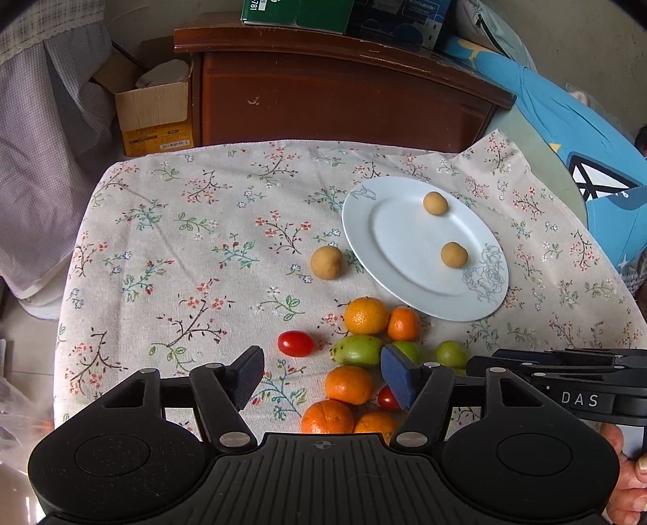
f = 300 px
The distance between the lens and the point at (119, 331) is nineteen centimetres.
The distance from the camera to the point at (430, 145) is forty-three centimetres.
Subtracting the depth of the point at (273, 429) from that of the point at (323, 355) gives four centimetres.
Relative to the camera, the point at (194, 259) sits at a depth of twenty-five centimetres.
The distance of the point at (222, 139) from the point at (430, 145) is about thirty-two centimetres.
